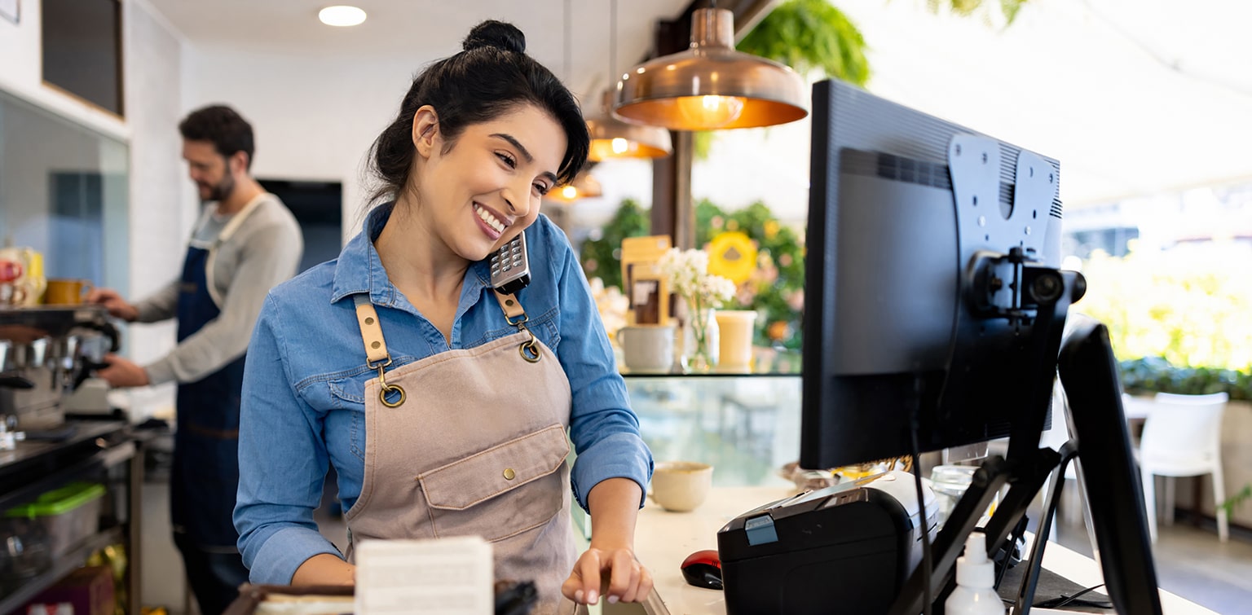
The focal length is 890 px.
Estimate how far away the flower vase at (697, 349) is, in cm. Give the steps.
Edge pixels: (703, 308), (699, 371)
Physical span ≈ 18.6 cm
Span in pixels = √((703 - 699)² + (371 - 308)²) = 63 px
Distance from the camera = focal length · physical span / span in pixels = 890 · 18.6 / 63 = 262.8 cm
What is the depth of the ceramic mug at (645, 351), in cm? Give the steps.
Edge pixels: (616, 339), (674, 339)
Physical span ≈ 15.3 cm
Span in pixels = 674 - 616 = 58 px
Distance from the camera = focal length · physical span / span in pixels = 890 · 15.3 / 58 = 234.8 cm
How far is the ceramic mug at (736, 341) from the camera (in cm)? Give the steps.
Edge pixels: (735, 310), (735, 371)
Physical span ≈ 18.3 cm
Span in pixels = 371 - 310 = 61 px
Distance from the camera = focal length · physical span / span in pixels = 890 · 18.3 / 61 = 267.0 cm
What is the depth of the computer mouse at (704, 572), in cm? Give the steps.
Edge pixels: (680, 569), (721, 569)
Physical span ≈ 5.6 cm
Span in pixels = 721 - 680 = 41 px
Distance from the camera = focal length · physical span / span in pixels = 890 · 5.6 / 41 = 121.6 cm
